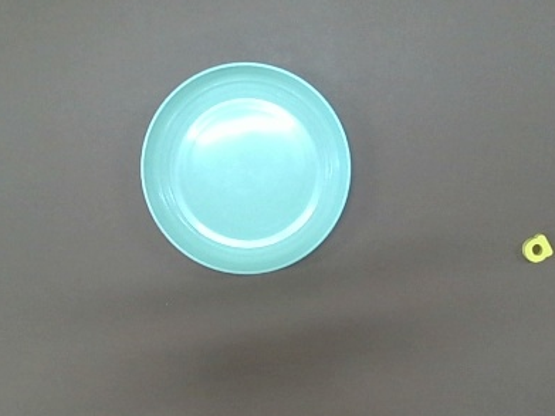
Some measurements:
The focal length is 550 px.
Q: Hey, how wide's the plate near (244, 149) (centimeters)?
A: Approximately 20 cm.
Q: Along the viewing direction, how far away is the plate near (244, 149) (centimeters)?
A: Maybe 53 cm.
